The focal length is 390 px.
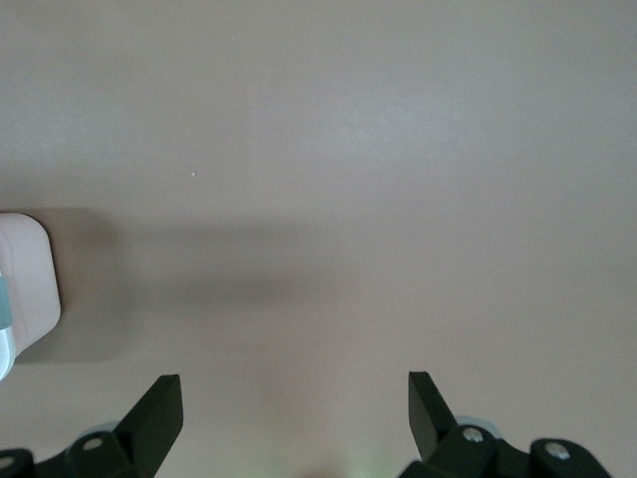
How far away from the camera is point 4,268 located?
48.2 centimetres

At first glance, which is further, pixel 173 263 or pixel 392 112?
pixel 173 263

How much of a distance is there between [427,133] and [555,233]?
0.25m

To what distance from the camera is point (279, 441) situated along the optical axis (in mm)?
665

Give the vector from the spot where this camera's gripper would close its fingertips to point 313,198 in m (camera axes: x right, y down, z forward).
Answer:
(-0.001, -0.123, 0.422)

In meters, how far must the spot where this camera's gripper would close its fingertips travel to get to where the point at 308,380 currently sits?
0.51

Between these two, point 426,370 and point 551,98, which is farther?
point 426,370

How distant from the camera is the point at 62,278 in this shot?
61.5 cm

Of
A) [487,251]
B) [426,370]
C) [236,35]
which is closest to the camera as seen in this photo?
[236,35]

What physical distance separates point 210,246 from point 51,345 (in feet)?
1.07

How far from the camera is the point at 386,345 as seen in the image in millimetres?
628

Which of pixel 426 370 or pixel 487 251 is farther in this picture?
pixel 426 370

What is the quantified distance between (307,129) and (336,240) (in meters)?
0.17

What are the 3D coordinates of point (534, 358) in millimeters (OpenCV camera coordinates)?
(352, 195, 628)

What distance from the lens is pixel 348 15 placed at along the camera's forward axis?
1.762 feet

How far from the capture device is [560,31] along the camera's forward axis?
536 mm

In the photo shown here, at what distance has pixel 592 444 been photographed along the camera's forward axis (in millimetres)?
655

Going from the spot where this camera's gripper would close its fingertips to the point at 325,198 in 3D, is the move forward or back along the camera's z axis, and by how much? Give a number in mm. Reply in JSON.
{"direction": "forward", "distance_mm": 422}

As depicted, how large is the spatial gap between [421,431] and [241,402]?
581mm

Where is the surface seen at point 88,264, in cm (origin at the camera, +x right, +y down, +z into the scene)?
(-37.2, 3.8, 61.1)

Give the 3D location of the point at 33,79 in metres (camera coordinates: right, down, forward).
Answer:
(-0.421, -0.237, 0.559)

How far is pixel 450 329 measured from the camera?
621 mm

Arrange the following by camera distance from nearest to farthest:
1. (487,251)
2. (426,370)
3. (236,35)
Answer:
1. (236,35)
2. (487,251)
3. (426,370)

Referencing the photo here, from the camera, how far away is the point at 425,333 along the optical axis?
0.62m

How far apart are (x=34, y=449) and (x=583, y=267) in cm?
97.8

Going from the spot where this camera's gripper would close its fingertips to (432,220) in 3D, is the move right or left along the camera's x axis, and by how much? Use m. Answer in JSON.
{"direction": "right", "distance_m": 0.181}

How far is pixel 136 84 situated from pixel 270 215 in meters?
0.27
